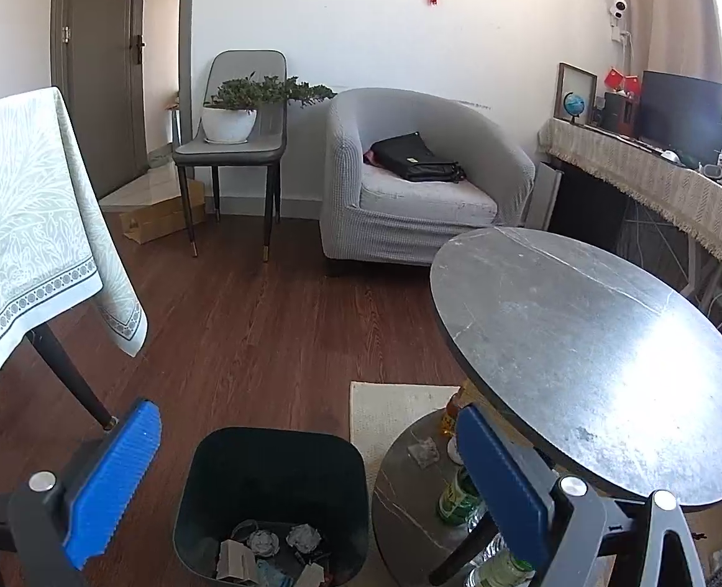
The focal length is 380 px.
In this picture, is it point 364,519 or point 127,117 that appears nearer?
point 364,519

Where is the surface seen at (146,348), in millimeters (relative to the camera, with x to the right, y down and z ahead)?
(-592, 156, 938)

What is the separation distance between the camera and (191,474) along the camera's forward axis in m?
0.395

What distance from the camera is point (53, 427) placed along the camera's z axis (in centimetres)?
64.5

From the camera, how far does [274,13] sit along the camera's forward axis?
131.6 centimetres

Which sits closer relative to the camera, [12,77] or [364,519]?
[364,519]

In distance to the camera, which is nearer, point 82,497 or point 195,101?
point 82,497

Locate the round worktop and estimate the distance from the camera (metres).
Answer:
(588,358), 0.301 metres

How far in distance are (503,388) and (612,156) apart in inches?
55.11

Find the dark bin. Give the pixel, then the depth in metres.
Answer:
(269,513), 0.586 metres

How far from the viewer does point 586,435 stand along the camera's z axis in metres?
0.225

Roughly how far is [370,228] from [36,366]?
1121 mm

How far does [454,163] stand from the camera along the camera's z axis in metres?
1.359

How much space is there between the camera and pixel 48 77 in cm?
126.5

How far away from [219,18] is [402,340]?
1563 mm

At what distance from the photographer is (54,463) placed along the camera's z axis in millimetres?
569

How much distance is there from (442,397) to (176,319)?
80.5 centimetres

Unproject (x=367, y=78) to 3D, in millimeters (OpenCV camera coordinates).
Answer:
(58, -948, 1504)

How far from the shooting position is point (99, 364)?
0.849 m
